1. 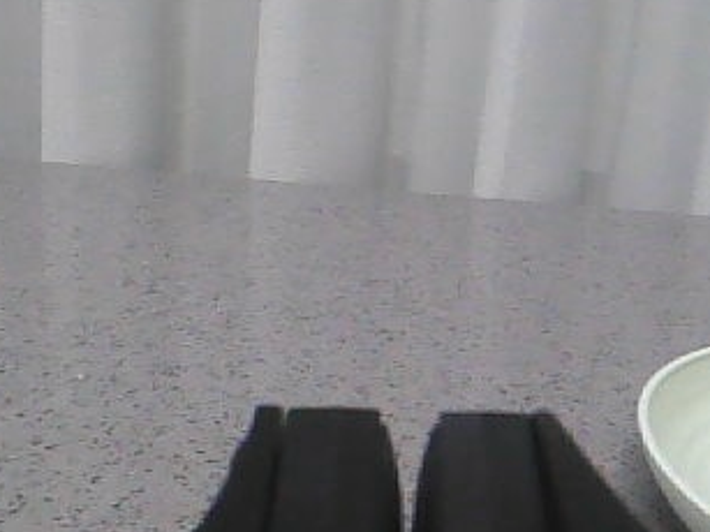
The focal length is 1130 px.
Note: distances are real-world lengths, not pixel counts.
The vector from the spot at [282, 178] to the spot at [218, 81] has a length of 76 mm.
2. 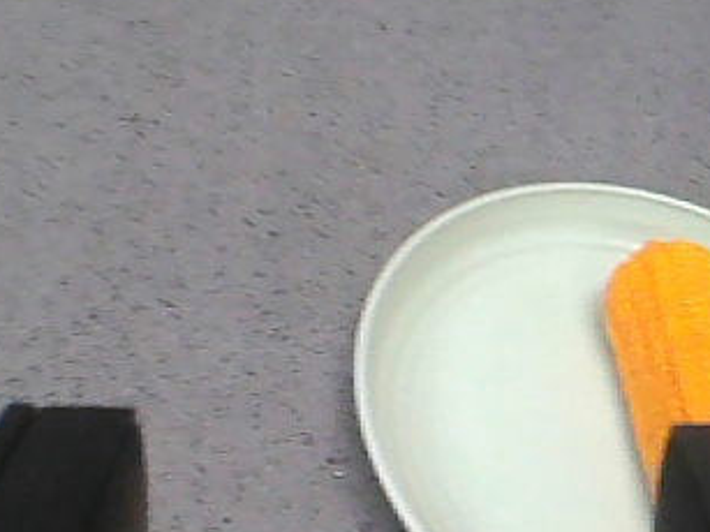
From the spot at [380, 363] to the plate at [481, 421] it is 40 mm.
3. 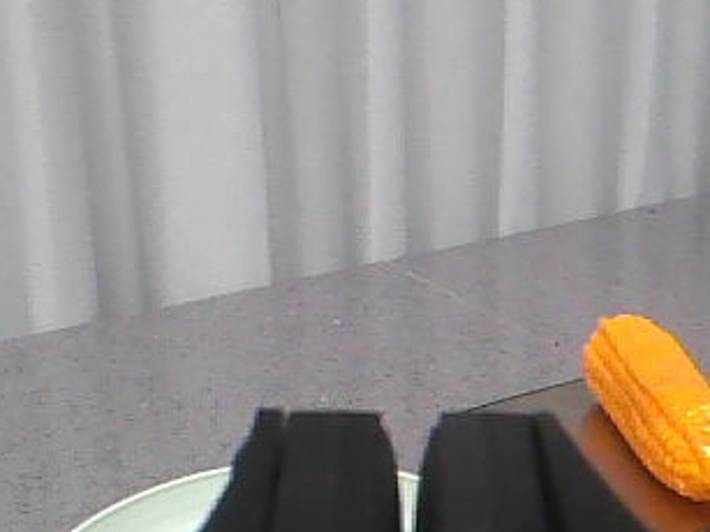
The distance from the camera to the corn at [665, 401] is 480 mm.
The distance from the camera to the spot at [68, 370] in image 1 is 431 mm.
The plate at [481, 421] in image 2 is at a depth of 374 mm.
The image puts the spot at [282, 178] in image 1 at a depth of 743 mm.
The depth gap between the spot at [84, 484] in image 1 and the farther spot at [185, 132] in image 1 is 409 mm.
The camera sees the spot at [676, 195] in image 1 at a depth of 737 mm.
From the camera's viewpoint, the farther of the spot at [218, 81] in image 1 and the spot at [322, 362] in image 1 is the spot at [218, 81] in image 1.
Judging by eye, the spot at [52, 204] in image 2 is 419 mm from the camera.
